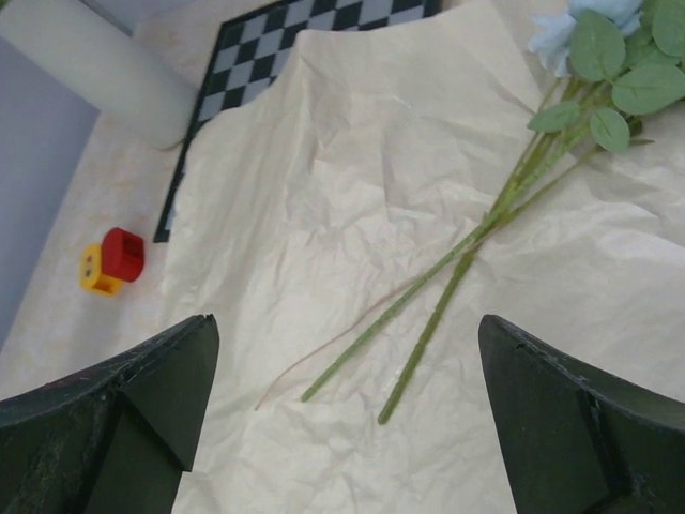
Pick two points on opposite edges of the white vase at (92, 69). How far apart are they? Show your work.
Real size ≈ 8.3 cm
Opposite edges: (76, 92), (119, 31)
Size in the image = sqrt((119 - 76)^2 + (92 - 31)^2) = 75 px
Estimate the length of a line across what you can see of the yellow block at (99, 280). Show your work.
Real size ≈ 6.4 cm
Opposite edges: (83, 253), (109, 296)
Size in the image = sqrt((109 - 83)^2 + (296 - 253)^2) = 50 px
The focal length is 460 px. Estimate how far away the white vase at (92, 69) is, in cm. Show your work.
Distance = focal length * real size / size in the image = 460 * 8.3 / 75 = 50.9 cm
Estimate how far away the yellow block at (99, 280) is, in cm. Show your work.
Distance = focal length * real size / size in the image = 460 * 6.4 / 50 = 58.9 cm
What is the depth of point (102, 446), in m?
0.08
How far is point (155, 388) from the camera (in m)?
0.10
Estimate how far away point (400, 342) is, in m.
0.35
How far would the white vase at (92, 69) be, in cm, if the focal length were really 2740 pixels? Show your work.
Distance = focal length * real size / size in the image = 2740 * 8.3 / 75 = 303.2 cm
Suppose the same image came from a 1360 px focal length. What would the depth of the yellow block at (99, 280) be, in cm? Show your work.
Distance = focal length * real size / size in the image = 1360 * 6.4 / 50 = 174.1 cm
